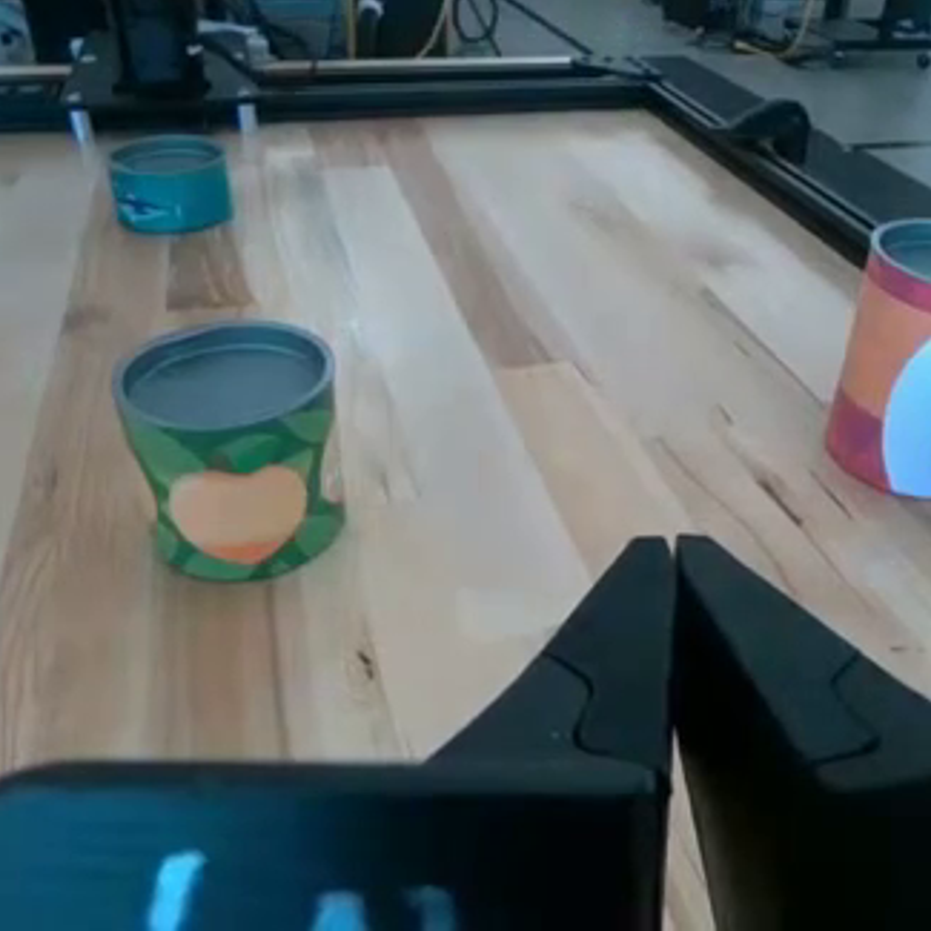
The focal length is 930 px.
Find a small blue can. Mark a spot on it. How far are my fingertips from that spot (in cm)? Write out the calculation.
Where the fingertips would meet: at (662, 583), depth ~ 10.9 cm
Small blue can: at (173, 190), depth ~ 49.6 cm
Forward = object depth - fingertip depth = 49.6 - 10.9 = 38.7 cm
Right of the fingertips ~ -22.6 cm
Down from the fingertips ~ -14.6 cm
Distance = sqrt(forward**2 + right**2 + down**2) = sqrt(38.7**2 + (-22.6)**2 + (-14.6)**2) = 47.1 cm
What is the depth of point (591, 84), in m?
0.760
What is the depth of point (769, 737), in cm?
6.6
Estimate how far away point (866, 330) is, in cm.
34.1
